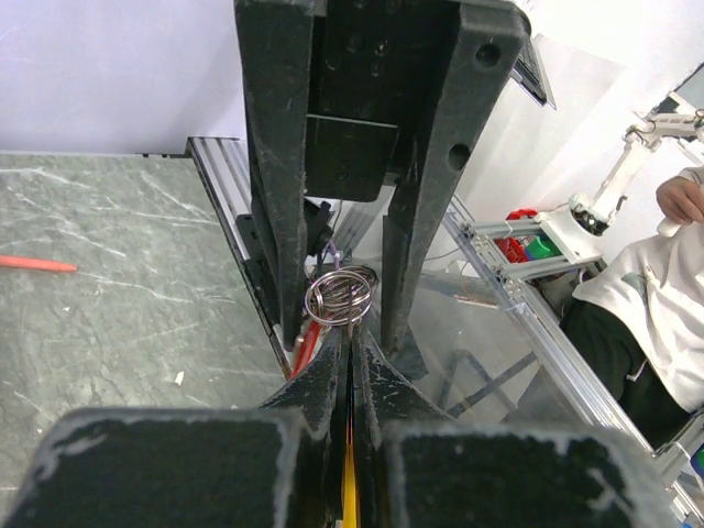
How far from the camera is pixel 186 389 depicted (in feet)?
1.559

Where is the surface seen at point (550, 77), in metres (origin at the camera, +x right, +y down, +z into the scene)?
(0.656, -0.623, 1.405)

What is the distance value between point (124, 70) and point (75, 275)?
0.992 ft

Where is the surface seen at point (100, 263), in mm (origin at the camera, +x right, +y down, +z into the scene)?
(-308, -4, 525)

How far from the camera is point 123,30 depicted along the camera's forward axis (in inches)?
22.00

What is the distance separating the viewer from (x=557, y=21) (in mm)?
1204

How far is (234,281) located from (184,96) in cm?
31.7

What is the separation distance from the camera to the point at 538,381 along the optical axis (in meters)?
0.806

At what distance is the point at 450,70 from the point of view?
12.6 centimetres

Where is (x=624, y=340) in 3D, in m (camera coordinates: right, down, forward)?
(0.576, 0.155, 0.900)

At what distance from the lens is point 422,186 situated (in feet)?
0.478

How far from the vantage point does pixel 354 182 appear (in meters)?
0.170

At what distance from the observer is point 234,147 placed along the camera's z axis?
773 mm

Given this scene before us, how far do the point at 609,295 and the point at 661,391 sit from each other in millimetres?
223

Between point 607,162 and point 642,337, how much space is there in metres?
1.688

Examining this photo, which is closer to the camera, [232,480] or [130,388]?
[232,480]

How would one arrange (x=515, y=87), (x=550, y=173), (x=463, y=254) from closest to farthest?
(x=463, y=254)
(x=515, y=87)
(x=550, y=173)

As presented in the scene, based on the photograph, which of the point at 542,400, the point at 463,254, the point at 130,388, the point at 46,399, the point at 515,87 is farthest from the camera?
the point at 515,87

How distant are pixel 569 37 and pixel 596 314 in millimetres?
878

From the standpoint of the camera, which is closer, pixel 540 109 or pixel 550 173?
pixel 540 109

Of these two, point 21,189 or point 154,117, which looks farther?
point 154,117

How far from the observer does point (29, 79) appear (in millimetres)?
554

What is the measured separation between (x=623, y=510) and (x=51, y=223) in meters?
0.640
